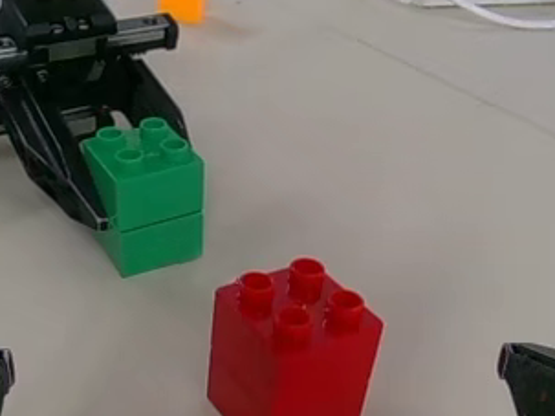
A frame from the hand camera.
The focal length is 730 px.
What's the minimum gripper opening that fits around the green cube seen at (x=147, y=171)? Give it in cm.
Approximately 3.6cm
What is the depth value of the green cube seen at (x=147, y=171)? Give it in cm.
Approximately 23.7cm
